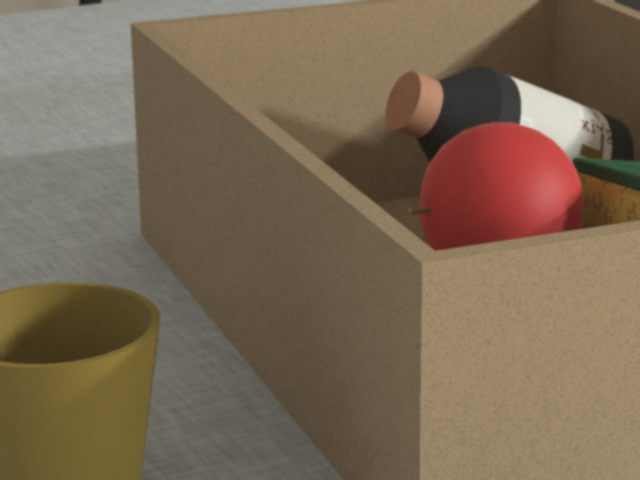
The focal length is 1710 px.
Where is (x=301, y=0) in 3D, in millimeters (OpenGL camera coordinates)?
(-16, 210, -1503)

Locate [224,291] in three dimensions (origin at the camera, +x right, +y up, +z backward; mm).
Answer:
(-45, -24, -811)

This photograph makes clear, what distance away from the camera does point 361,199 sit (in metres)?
0.641

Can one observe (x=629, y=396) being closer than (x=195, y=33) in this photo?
Yes

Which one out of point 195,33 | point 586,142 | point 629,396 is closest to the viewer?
point 629,396

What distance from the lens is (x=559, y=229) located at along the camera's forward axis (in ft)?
2.316

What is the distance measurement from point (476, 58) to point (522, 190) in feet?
0.978

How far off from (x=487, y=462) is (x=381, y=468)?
0.046m

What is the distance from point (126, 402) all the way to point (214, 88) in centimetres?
20.7

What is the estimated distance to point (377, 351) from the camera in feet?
2.068

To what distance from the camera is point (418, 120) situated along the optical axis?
82.5 cm

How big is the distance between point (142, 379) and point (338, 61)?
363mm

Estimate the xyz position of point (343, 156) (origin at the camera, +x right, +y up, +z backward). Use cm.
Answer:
(1.3, 4.7, -97.4)

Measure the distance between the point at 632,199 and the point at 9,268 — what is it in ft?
1.172

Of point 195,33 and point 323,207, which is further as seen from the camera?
point 195,33

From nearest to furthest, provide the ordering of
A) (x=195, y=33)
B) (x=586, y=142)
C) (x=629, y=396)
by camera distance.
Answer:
(x=629, y=396) < (x=586, y=142) < (x=195, y=33)

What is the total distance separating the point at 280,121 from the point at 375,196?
0.253ft

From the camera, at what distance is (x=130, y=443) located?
639mm

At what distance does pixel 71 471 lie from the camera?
24.68 inches

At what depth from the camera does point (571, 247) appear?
599 mm

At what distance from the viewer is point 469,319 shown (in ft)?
1.947

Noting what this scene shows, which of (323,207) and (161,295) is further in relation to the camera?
(161,295)

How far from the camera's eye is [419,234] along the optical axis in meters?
0.940
